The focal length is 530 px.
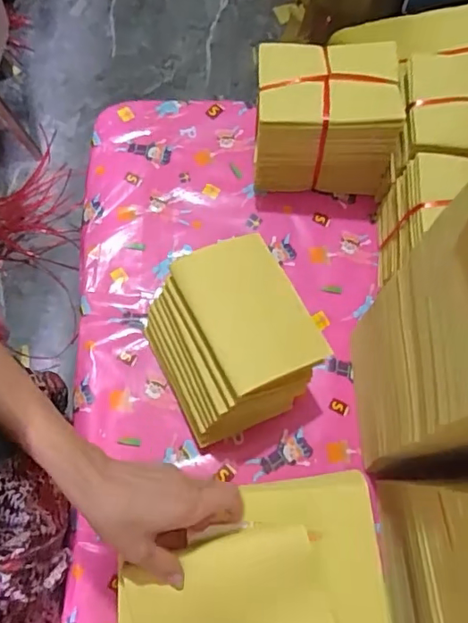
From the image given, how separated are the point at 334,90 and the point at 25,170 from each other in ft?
3.77

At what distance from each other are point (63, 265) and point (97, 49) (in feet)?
2.50

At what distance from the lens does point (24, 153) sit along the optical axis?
4.961 ft

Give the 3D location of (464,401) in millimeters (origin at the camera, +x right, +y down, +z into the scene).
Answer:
(158, 62, 377)

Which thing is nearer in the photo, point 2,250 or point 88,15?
point 2,250

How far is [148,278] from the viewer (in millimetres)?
670

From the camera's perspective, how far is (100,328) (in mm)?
638

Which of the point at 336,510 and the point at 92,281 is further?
the point at 92,281

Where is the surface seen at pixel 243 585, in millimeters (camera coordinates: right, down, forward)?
(7, 231, 442)

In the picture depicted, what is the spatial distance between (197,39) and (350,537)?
162.5 cm

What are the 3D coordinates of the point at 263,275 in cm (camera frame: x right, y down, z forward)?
(3.0, -3.7, 55.5)

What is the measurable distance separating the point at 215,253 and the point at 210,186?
0.19 meters

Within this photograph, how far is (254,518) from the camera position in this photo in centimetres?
49.2

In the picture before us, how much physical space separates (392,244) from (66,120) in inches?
50.70

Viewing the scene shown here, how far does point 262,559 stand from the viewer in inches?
17.77

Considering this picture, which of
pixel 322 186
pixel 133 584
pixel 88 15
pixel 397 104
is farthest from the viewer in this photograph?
pixel 88 15

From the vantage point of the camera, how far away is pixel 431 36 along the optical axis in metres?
1.02

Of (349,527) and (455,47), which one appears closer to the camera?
(349,527)

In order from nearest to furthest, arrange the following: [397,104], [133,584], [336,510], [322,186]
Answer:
[133,584]
[336,510]
[397,104]
[322,186]

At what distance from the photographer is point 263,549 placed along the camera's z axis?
455 mm

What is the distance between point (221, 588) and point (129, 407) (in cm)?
23.9

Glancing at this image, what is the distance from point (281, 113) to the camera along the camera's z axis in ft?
1.98

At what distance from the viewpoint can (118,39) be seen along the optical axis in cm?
173.9
